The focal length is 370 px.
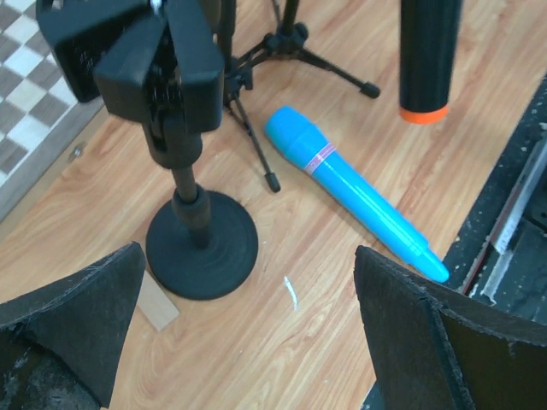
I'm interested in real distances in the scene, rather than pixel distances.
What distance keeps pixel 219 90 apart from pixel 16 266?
0.341 metres

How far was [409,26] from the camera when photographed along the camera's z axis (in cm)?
22.7

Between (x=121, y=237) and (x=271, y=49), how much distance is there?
0.259 meters

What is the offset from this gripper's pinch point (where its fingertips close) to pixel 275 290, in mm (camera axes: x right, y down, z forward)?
(12, 66, 214)

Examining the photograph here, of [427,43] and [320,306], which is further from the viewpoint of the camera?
[320,306]

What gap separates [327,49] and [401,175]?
18.0 centimetres

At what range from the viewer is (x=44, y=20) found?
96mm

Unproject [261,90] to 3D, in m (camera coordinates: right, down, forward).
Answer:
(-0.014, -0.134, 0.431)

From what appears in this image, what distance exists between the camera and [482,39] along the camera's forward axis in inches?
19.55

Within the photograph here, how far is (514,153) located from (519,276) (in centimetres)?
15.6

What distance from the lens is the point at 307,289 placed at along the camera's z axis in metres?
0.367

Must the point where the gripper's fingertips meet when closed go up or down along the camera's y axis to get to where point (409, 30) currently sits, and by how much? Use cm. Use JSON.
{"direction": "up", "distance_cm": 12.4}

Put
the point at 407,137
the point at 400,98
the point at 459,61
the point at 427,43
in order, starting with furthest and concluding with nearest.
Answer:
the point at 459,61 > the point at 407,137 > the point at 400,98 > the point at 427,43

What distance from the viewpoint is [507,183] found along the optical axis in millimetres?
449

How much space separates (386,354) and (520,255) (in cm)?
37.1

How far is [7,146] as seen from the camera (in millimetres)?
346

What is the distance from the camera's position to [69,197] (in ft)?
1.194

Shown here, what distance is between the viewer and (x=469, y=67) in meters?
0.479

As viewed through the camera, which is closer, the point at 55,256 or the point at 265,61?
the point at 55,256

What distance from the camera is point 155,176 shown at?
382 mm

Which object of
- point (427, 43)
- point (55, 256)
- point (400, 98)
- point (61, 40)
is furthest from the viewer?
point (55, 256)

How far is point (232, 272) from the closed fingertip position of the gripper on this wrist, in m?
0.207

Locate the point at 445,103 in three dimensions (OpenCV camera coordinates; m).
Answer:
(0.116, -0.068, 0.256)

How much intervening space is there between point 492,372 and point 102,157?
1.289 ft

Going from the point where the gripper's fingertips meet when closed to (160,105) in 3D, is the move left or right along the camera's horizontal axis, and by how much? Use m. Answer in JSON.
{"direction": "left", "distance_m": 0.024}

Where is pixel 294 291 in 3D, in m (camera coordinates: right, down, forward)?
(0.020, 0.086, 0.365)

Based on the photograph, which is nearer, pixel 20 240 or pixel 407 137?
pixel 20 240
